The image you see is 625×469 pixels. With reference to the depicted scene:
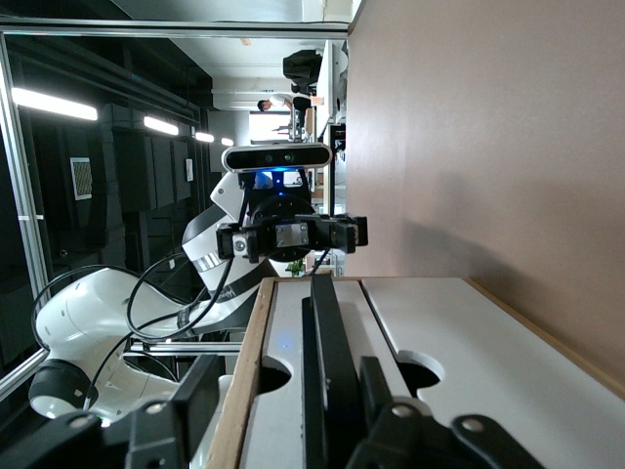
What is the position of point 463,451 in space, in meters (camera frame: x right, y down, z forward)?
(0.039, 0.057, 0.099)

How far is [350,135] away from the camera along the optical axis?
1.260 meters

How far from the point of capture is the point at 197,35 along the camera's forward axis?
1253 mm

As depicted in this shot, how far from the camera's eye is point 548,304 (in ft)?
0.850

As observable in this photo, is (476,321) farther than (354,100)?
No

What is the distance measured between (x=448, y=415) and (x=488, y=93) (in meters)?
0.288

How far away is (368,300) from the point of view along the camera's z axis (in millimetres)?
308

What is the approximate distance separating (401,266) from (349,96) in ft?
2.659

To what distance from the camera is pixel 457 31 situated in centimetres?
40.6

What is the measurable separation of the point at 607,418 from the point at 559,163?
0.156m

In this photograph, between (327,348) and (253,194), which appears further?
(253,194)

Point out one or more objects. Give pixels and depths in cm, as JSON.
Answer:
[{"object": "handle", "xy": [328, 352], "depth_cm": 16.0}]

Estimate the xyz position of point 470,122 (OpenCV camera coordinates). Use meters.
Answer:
(0.156, -0.114, 0.377)

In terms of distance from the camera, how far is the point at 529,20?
27.8 cm

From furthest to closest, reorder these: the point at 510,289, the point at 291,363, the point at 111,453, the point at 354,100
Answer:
the point at 354,100
the point at 510,289
the point at 291,363
the point at 111,453

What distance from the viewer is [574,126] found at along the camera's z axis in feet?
0.764

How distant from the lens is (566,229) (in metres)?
0.240

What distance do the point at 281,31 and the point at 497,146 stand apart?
1.131m
